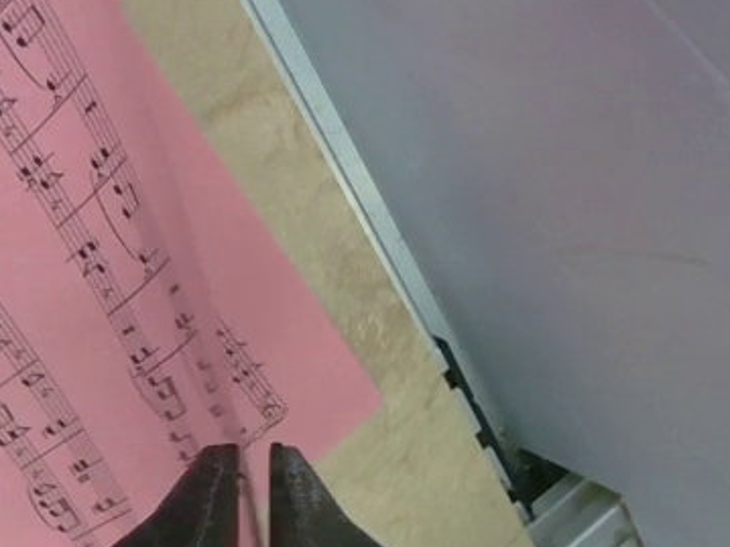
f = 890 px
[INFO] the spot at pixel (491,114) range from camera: 23.8 cm
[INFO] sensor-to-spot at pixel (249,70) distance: 23.9 cm
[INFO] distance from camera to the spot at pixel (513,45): 21.3 cm
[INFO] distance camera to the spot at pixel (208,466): 12.6 cm
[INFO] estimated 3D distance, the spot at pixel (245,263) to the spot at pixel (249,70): 5.2 cm
